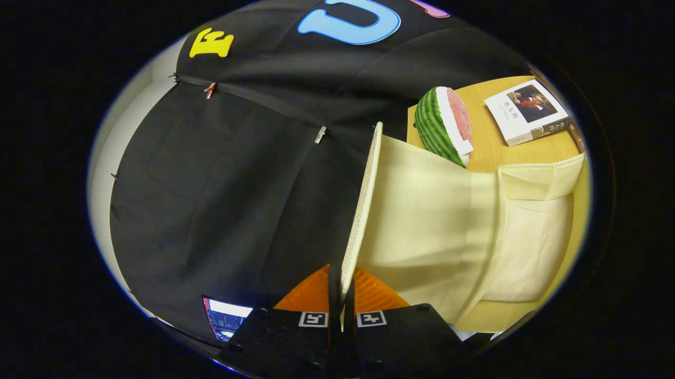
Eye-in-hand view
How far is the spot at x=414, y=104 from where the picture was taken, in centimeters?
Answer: 61.9 cm.
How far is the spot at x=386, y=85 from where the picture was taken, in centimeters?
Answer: 56.2 cm.
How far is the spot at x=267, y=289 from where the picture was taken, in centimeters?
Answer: 64.5 cm.
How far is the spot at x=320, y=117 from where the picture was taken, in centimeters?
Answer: 81.3 cm.
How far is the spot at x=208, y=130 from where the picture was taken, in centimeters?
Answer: 57.0 cm.
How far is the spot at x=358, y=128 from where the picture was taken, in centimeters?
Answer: 84.8 cm.
